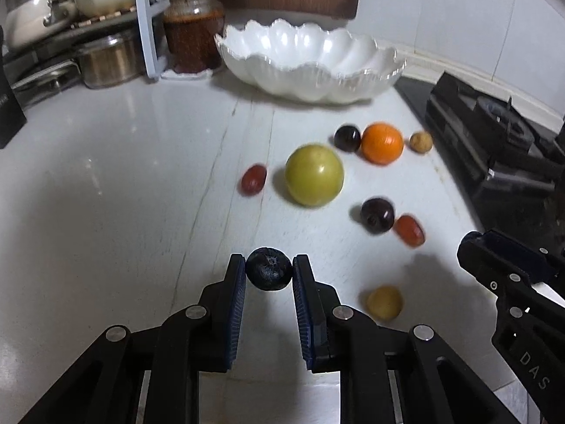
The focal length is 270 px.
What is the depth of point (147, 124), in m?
0.296
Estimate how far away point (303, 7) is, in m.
0.400
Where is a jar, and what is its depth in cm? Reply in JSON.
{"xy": [193, 29], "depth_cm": 33.5}
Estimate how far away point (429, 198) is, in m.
0.224
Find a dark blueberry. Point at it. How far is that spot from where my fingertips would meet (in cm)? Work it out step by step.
Where the fingertips would meet: pixel (267, 263), depth: about 13.1 cm
Dark blueberry: pixel (269, 270), depth: about 11.7 cm
Ahead = object depth - fingertip depth = 11.7 - 13.1 = -1.4 cm
Right of the fingertips: about 0.1 cm
Down from the fingertips: about 0.0 cm
Straight-line distance = sqrt(ahead^2 + right^2 + down^2) = sqrt((-1.4)^2 + 0.1^2 + 0.0^2) = 1.4 cm
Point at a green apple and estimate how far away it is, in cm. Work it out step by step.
Location: (314, 175)
Edges: (314, 143), (314, 208)
Span in pixels = 208 - 143 = 65 px
Physical span: about 4.9 cm
Depth = focal length * physical span / span in pixels = 270 * 4.9 / 65 = 20.4 cm
